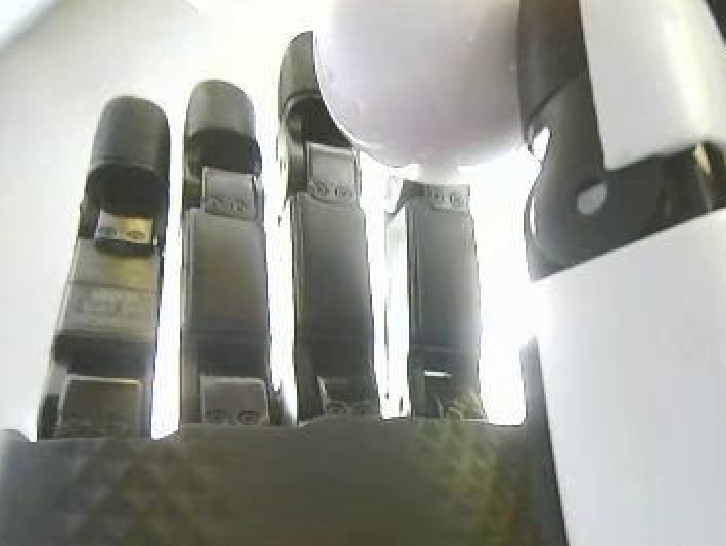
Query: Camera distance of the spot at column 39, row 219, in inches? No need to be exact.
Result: approximately 13 in
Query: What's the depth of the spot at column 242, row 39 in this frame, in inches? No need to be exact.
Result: approximately 14 in
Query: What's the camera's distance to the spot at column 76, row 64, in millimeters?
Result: approximately 342 mm
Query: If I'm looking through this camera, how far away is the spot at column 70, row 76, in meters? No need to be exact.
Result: approximately 0.34 m
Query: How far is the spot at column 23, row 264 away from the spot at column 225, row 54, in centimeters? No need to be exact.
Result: approximately 14 cm
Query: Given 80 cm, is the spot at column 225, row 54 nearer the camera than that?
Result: yes
